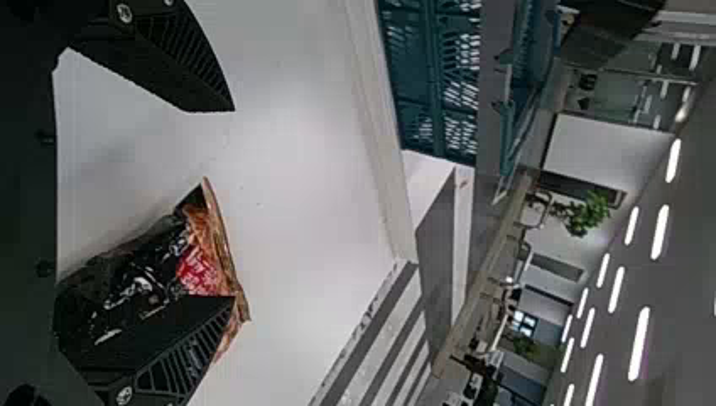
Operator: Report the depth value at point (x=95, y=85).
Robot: 0.207 m
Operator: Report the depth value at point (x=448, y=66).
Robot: 0.400 m
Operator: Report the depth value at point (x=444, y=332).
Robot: 5.877 m
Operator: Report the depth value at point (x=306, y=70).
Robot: 0.346 m
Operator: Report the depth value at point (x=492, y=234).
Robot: 6.881 m
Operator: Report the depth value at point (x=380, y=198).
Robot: 0.565 m
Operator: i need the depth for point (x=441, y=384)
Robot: 6.632 m
